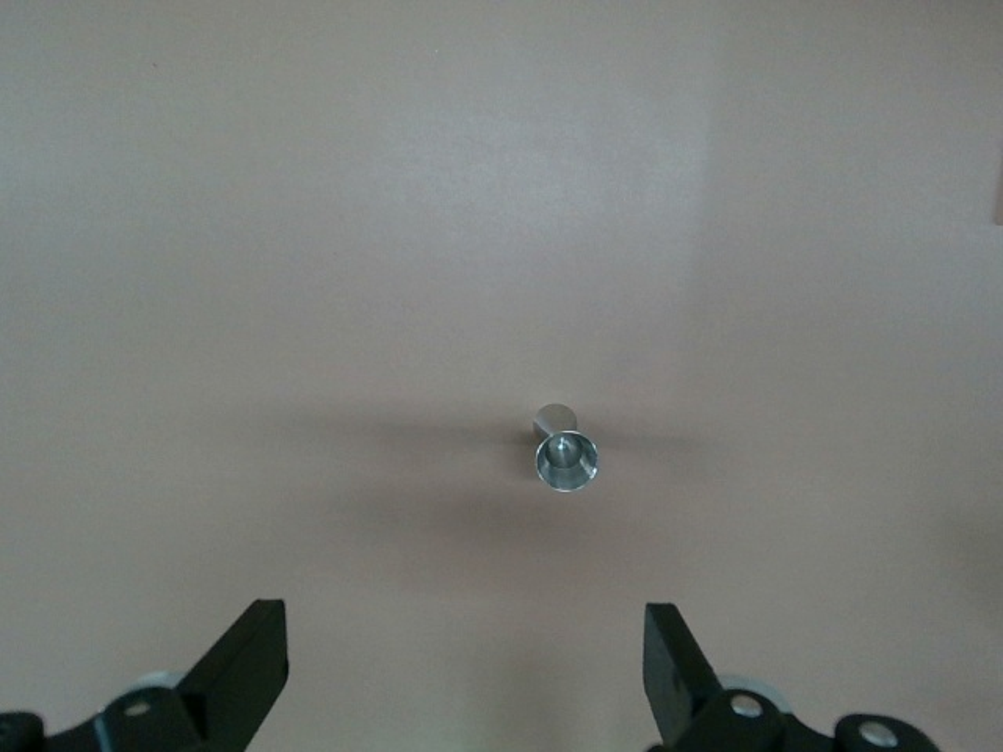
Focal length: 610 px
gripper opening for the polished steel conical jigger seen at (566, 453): 46 mm
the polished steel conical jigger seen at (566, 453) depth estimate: 494 mm
